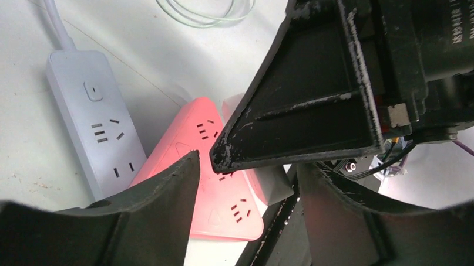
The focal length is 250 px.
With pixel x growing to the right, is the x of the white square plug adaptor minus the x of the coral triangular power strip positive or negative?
Negative
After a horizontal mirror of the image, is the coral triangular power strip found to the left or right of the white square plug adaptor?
Left
